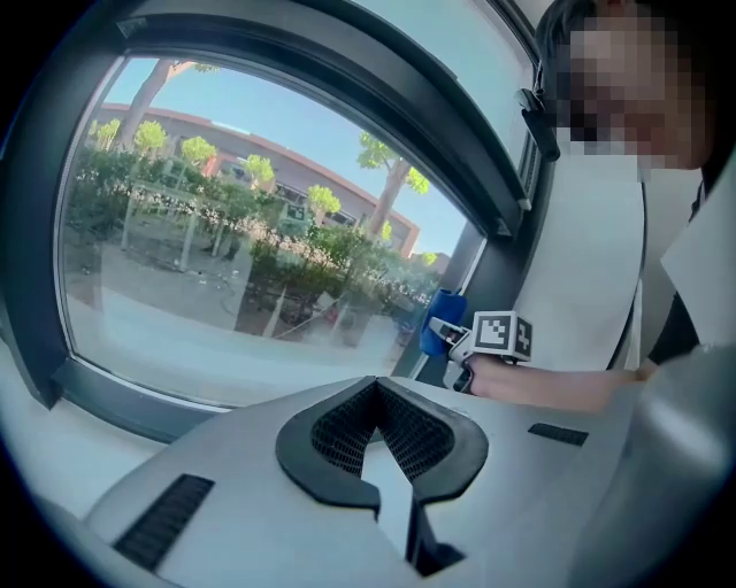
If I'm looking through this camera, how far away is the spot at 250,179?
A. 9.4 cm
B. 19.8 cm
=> B. 19.8 cm
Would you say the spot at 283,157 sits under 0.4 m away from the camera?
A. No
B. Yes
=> B. Yes
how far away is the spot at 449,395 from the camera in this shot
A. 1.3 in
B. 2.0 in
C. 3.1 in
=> C. 3.1 in
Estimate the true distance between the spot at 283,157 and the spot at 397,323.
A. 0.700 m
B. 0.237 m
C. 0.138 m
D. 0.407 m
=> D. 0.407 m
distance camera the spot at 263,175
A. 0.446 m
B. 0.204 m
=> B. 0.204 m
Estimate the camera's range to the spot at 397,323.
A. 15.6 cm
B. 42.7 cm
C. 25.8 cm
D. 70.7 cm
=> B. 42.7 cm
